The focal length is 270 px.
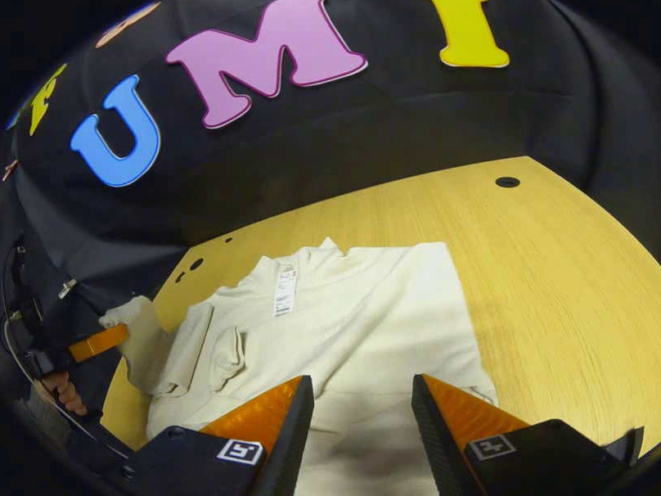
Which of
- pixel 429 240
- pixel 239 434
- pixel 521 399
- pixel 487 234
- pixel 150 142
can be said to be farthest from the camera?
pixel 150 142

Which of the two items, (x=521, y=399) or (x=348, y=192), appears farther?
(x=348, y=192)

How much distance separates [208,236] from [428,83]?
790mm

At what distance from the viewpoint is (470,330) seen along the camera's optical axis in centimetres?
24.4

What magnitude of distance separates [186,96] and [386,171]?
0.532 m

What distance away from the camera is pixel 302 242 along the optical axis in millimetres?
575

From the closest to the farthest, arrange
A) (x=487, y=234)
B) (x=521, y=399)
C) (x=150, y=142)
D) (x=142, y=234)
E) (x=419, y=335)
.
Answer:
(x=521, y=399), (x=419, y=335), (x=487, y=234), (x=150, y=142), (x=142, y=234)

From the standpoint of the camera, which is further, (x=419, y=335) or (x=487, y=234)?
(x=487, y=234)

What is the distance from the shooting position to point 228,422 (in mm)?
86

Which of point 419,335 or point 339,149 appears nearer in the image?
point 419,335

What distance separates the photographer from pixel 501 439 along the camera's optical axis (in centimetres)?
5.1

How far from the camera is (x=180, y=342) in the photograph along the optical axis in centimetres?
42.0

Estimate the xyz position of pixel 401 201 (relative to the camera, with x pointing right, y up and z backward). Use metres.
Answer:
(0.156, 0.119, -0.563)

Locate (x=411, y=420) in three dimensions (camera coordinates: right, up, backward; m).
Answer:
(0.073, -0.183, -0.188)

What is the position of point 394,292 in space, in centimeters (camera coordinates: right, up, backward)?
(8.2, -6.4, -32.4)

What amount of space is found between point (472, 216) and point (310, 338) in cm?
36.2

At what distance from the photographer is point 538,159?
1.674 ft

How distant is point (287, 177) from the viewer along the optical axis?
64.0 centimetres

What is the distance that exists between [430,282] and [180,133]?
2.063 ft

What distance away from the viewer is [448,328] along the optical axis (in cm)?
26.0

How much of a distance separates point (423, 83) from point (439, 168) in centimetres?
26.4

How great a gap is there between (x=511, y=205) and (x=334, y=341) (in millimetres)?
416

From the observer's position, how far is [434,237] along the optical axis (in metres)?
0.420
